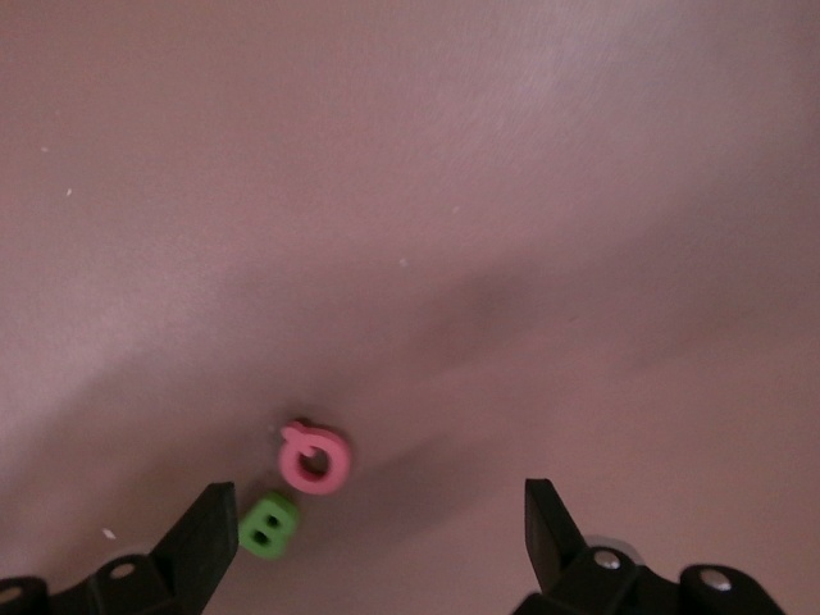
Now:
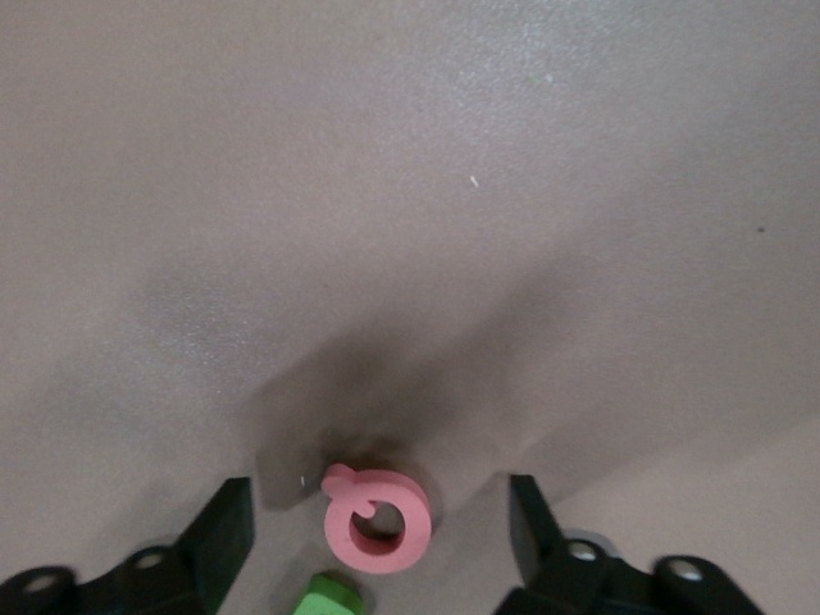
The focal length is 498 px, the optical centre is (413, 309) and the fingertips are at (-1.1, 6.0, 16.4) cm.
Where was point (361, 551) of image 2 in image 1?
[301, 478]
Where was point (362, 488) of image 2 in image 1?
[307, 438]
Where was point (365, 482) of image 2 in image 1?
[310, 434]
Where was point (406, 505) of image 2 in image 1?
[335, 452]
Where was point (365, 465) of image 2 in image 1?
[312, 423]
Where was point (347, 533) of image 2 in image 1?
[293, 465]
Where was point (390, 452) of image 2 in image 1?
[331, 414]
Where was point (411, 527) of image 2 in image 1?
[336, 466]
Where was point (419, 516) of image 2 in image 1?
[342, 460]
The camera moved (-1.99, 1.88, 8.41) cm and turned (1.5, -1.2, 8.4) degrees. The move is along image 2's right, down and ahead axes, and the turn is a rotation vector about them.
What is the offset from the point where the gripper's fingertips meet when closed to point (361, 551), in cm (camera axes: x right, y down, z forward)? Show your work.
Same point in image 1: (301, 478)
Lens distortion: small
Corrected for the turn = (301, 478) rotated by (-1.5, 1.2, -8.4) degrees = (338, 506)
Shift in y = 506 - 551 = -45 px
Pixels from centre = 506 - 309 = 197 px
Depth = (focal length × move down - pixels from centre × move ahead) / shift = (498 × 1.88 - 197 × 8.41) / (-45) = (936.24 - 1656.77) / (-45) = -720.53 / (-45) = 16.0 cm
Right of the camera = (x - centre x) × depth / focal length = (361 - 413) × 16.0 / 498 = -1.7 cm
Down from the camera = (y - centre y) × depth / focal length = (551 - 309) × 16.0 / 498 = 7.8 cm
From the fingertips = (right, down, depth) - fingertips = (-1.7, 7.8, 16.0) - (-1.1, 6.0, 16.4) = (-0.6, 1.8, -0.4) cm
Between the fingers? no
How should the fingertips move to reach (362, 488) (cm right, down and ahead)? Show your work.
Same point in image 1: (307, 438)
Lens distortion: small
Corrected for the turn = (307, 438) rotated by (-1.5, 1.2, -8.4) degrees = (338, 465)
Shift in x = 338 - 362 = -24 px
Pixels from centre = 338 - 413 = -75 px
Depth = (focal length × move right - pixels from centre × move ahead) / shift = (498 × (-1.99) - (-75) × 8.41) / (-24) = (-991.02 - (-630.75)) / (-24) = -360.27 / (-24) = 15.0 cm
Right of the camera = (x - centre x) × depth / focal length = (362 - 413) × 15.0 / 498 = -1.5 cm
Down from the camera = (y - centre y) × depth / focal length = (488 - 309) × 15.0 / 498 = 5.4 cm
From the fingertips = (right, down, depth) - fingertips = (-1.5, 5.4, 15.0) - (-1.1, 6.0, 16.4) = (-0.4, -0.6, -1.4) cm
Between the fingers? yes
